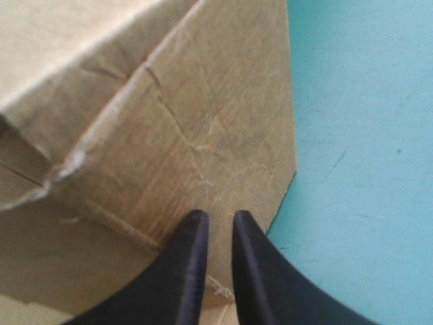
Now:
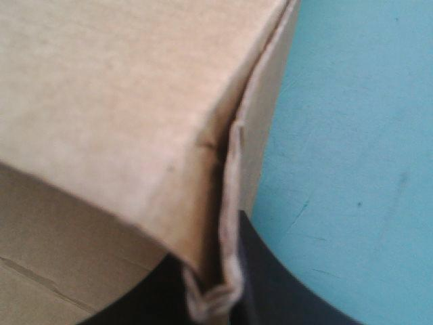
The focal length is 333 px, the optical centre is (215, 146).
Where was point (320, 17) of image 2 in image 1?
out of view
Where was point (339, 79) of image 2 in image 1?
[373, 40]
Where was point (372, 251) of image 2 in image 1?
[414, 194]
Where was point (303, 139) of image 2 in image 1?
[338, 95]
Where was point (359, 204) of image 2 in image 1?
[399, 150]
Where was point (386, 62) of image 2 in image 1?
[420, 23]
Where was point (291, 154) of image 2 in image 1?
[326, 110]
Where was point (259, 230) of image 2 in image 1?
[296, 179]
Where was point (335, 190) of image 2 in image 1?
[373, 140]
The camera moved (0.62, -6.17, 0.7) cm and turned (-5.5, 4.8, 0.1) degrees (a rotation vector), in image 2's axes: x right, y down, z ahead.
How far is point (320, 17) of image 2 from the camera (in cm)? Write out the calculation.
Match in image 1: out of view, so can't triangulate
Estimated depth ≈ 30.7 cm
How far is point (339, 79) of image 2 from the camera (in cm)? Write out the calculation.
Match in image 1: (373, 40)
Lens distortion: small
Corrected for the turn = (373, 40) rotated by (5.5, -4.8, -0.1) degrees = (345, 8)
Shift in y = 8 - 79 = -71 px
Pixels from centre = 8 - 146 = -138 px
Depth = (focal length * move down - pixels from centre * move ahead) / shift = (333 * (-6.17) - (-138) * 0.7) / (-71) = (-2054.61 - (-96.6)) / (-71) = -1958.01 / (-71) = 27.6 cm
